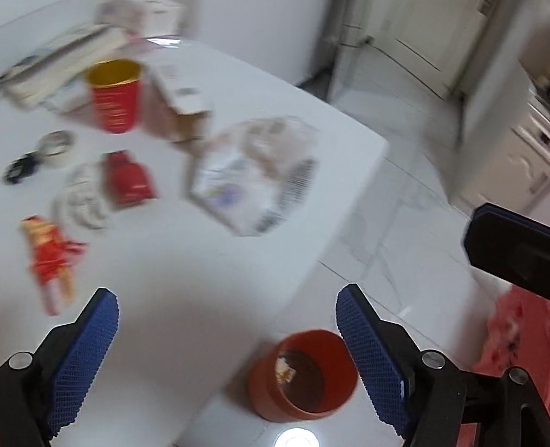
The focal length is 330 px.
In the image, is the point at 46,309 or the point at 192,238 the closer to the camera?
the point at 46,309

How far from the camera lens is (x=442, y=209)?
5.154 feet

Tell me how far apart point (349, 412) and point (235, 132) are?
937 millimetres

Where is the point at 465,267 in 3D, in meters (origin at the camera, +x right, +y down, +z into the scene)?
(0.913, 0.212, 1.383)

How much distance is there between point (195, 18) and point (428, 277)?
4.153 feet

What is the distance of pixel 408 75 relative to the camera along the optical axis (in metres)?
2.52

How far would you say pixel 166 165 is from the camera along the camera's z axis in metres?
0.36

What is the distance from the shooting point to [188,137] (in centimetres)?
36.8

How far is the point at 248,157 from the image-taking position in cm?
35.2

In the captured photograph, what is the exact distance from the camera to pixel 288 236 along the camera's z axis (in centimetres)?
34.0

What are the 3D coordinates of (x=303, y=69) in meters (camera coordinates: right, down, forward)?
(0.185, -0.855, 1.721)

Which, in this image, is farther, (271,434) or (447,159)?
(447,159)

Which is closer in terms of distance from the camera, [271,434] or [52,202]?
[52,202]

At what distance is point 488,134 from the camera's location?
4.828ft

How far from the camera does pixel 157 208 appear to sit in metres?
0.32

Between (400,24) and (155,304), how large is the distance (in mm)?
3016

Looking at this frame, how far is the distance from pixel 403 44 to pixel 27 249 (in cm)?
305.1

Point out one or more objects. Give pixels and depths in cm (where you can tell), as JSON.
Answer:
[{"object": "tape roll", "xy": [57, 145], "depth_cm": 31.9}, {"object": "red-yellow wrapper", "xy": [52, 256], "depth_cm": 23.4}, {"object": "crumpled clear plastic bag", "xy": [254, 175]}, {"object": "orange bin", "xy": [300, 373], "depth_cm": 92.7}, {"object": "pink-covered bed", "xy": [541, 348]}, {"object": "red cup", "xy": [114, 93], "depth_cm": 31.6}]
